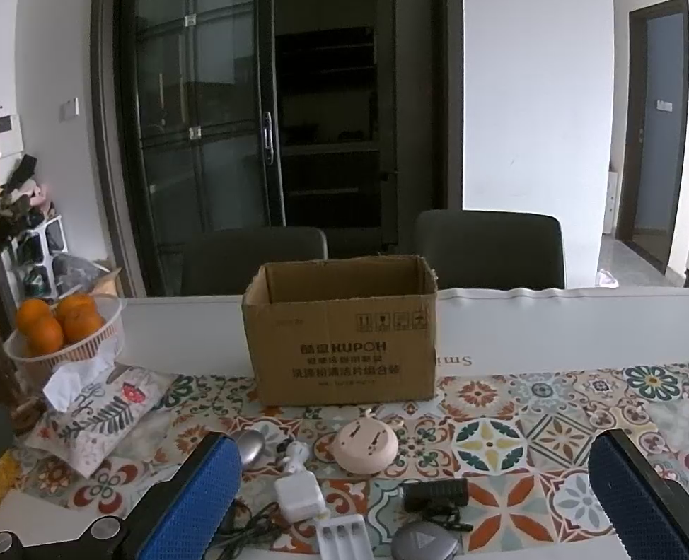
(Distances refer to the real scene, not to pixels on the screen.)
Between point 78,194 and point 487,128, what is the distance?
71.83 inches

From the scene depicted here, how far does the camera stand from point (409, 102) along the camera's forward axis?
1694 mm

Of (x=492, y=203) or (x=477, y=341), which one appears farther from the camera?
(x=492, y=203)

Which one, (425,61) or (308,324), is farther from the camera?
(425,61)

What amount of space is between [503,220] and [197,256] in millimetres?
733

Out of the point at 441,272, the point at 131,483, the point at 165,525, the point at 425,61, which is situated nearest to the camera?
the point at 165,525

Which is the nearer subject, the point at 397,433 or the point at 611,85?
the point at 397,433

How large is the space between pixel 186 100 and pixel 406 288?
1.533 m

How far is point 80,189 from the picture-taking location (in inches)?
69.76

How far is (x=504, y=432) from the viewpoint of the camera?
0.472m

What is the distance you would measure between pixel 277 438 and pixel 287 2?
1.784 meters

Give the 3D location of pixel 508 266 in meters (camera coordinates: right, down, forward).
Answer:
(0.385, -0.036, 0.980)

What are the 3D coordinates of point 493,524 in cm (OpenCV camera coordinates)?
(13.6, 23.4, 35.3)

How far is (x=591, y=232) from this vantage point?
1572 mm

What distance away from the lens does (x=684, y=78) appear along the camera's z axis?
205.4 centimetres

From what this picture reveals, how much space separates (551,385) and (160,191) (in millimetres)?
1828

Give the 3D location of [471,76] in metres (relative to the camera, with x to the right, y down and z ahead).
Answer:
(0.432, -0.747, 1.413)

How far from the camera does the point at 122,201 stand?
182.8cm

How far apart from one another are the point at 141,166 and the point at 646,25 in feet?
12.576

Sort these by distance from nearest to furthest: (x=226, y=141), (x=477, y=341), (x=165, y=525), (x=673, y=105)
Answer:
(x=165, y=525)
(x=477, y=341)
(x=226, y=141)
(x=673, y=105)

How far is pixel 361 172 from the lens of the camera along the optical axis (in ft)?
6.337

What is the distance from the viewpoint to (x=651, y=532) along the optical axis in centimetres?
6.1

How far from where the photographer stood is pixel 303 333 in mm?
511
